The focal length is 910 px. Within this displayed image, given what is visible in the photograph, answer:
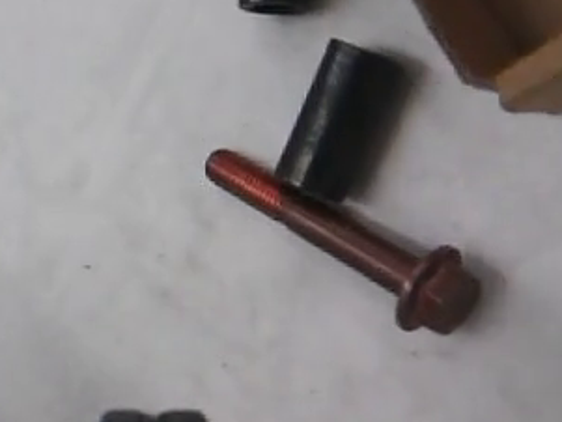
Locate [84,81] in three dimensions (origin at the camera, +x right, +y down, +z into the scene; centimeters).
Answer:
(-5.8, -3.9, 26.8)

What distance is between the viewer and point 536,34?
20.2cm

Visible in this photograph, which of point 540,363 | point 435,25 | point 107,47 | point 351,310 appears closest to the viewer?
point 435,25

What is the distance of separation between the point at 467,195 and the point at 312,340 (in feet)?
0.170

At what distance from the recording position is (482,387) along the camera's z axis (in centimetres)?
20.7

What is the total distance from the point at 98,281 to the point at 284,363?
6.5cm

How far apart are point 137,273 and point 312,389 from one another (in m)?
0.062

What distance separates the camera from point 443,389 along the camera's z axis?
8.30 inches

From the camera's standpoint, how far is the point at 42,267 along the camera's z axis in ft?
0.900

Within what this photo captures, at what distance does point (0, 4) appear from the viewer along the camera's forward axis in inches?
11.33

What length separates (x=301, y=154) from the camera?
21.4 centimetres

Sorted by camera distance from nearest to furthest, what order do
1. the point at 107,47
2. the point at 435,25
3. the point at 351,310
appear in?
the point at 435,25, the point at 351,310, the point at 107,47

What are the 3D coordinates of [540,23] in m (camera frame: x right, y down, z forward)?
(0.054, -0.039, 0.202)

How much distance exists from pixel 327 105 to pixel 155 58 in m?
0.066

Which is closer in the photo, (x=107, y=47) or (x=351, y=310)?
(x=351, y=310)

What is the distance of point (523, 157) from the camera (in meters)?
0.205

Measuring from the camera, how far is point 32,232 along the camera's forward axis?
10.90 inches

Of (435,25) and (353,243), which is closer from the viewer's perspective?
(435,25)

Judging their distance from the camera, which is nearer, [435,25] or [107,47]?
[435,25]

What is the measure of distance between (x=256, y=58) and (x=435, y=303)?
0.082 m

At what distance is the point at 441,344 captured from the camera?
0.694 ft

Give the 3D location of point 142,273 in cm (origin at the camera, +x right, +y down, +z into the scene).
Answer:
(-3.9, 1.8, 25.5)

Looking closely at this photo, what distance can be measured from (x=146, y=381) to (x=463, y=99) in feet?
0.375
